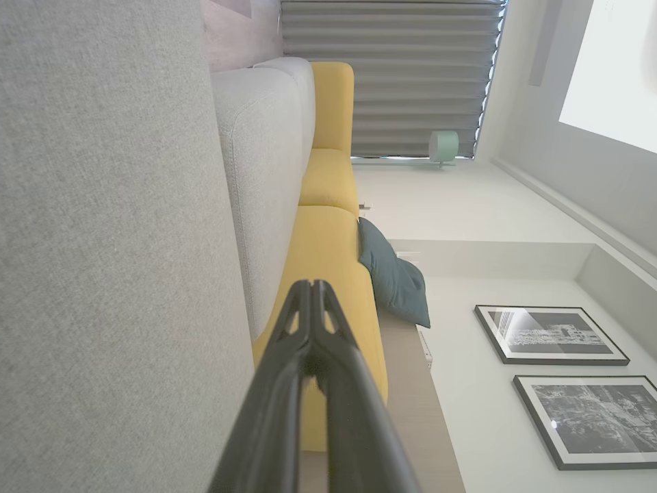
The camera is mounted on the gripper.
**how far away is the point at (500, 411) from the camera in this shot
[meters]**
About 1.364 meters

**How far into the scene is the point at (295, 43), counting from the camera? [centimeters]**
About 336.6 centimeters

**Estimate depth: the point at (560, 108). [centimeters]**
About 287.8 centimeters

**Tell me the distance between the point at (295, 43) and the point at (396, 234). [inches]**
About 94.2 inches

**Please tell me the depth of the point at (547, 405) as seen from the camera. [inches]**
About 53.6 inches

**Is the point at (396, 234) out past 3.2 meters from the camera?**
No

